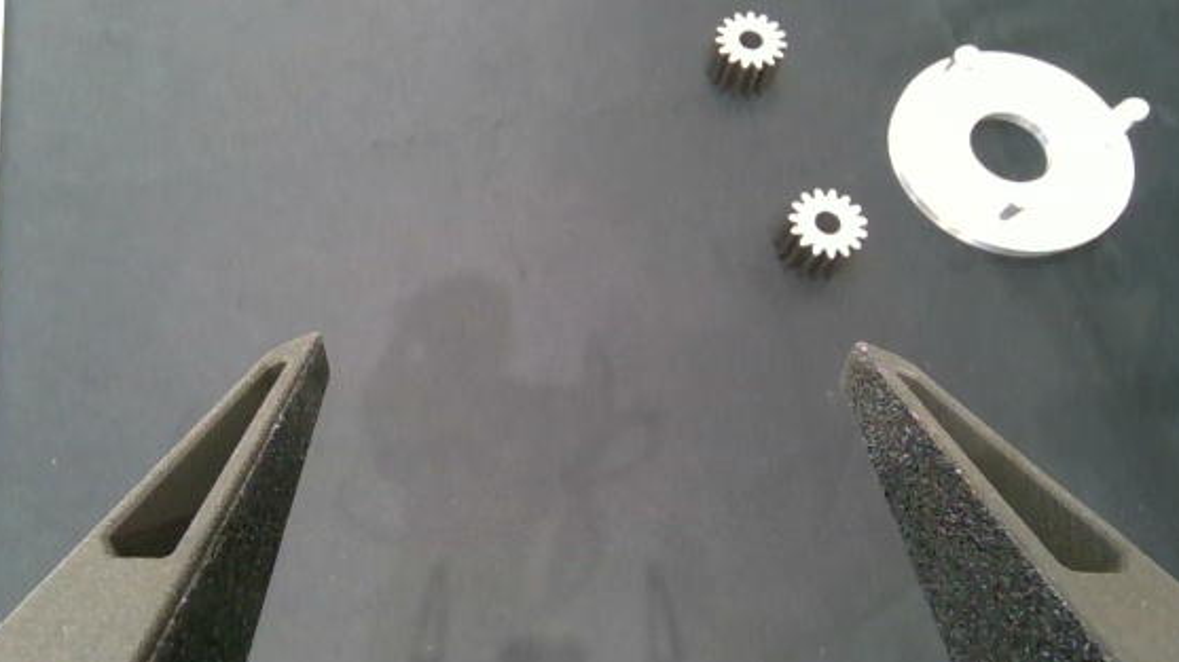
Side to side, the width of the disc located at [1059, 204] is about 14 cm.
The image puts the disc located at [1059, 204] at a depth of 39 cm.
